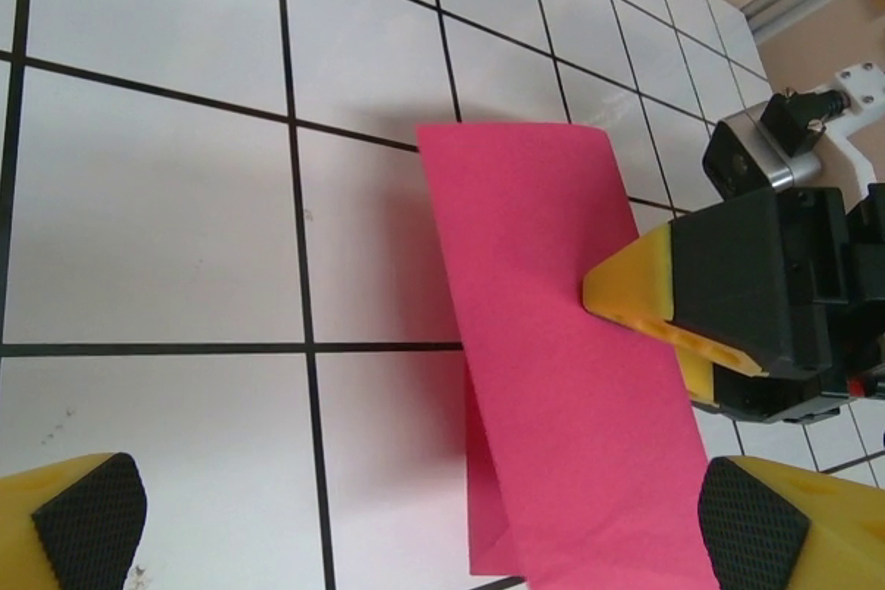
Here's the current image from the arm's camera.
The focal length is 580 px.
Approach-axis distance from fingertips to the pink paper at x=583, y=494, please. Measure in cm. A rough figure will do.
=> around 7 cm
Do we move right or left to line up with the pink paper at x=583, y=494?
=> right
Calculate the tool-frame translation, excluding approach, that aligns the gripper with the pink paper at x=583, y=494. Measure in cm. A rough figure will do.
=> right 5 cm, then down 8 cm
